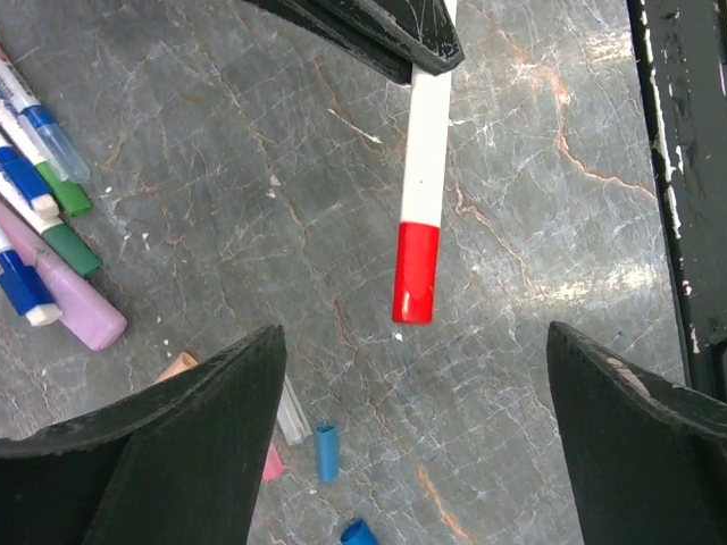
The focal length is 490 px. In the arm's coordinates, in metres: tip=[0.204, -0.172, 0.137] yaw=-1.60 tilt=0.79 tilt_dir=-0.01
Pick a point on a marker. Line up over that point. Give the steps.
Marker: pixel (14, 84)
Spot straight below the gripper: (421, 285)
Error right in the picture ≈ -0.207 m
Error up in the picture ≈ 0.107 m
Picture right, in the arm's axes = (cos(yaw), sin(yaw)) = (cos(-1.60), sin(-1.60)) = (-0.029, -1.000)
Picture up, in the arm's axes = (-sin(yaw), cos(yaw)) = (1.000, -0.029)
Move = error right · picture right + error up · picture up = -0.207 · (-0.029, -1.000) + 0.107 · (1.000, -0.029) = (0.113, 0.204) m
Target = tip + move = (0.204, -0.172) + (0.113, 0.204) = (0.317, 0.032) m
Distance to move = √(0.113² + 0.204²) = 0.233 m
Lined up already (within 0.02 m)? 0.233 ≥ 0.02, so no
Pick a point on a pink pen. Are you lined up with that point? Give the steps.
Pink pen: pixel (93, 320)
Spot straight below the gripper: (421, 285)
Error right in the picture ≈ -0.173 m
Error up in the picture ≈ -0.015 m
Picture right, in the arm's axes = (cos(yaw), sin(yaw)) = (cos(-1.60), sin(-1.60)) = (-0.029, -1.000)
Picture up, in the arm's axes = (-sin(yaw), cos(yaw)) = (1.000, -0.029)
Move = error right · picture right + error up · picture up = -0.173 · (-0.029, -1.000) + (-0.015) · (1.000, -0.029) = (-0.010, 0.173) m
Target = tip + move = (0.204, -0.172) + (-0.010, 0.173) = (0.194, 0.001) m
Distance to move = √((-0.010)² + 0.173²) = 0.173 m
Lined up (within 0.02 m)? 0.173 ≥ 0.02, so no
